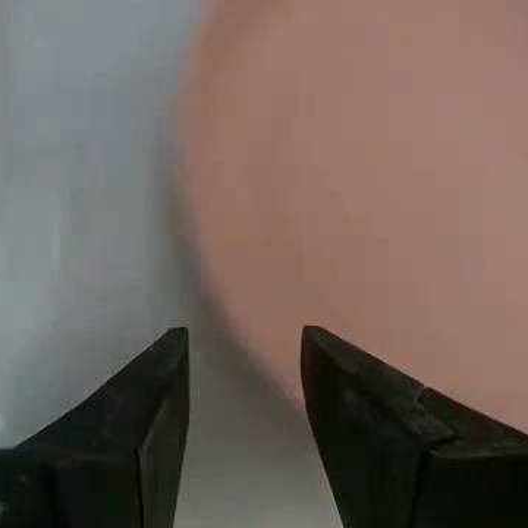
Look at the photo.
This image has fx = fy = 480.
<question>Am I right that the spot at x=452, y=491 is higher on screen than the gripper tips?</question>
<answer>no</answer>
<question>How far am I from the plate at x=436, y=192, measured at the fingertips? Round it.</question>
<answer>around 3 inches</answer>
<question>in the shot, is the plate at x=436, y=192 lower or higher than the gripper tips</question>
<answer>higher</answer>
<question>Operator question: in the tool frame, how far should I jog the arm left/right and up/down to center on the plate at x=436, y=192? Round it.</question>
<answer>3 inches right / 1 inch up</answer>
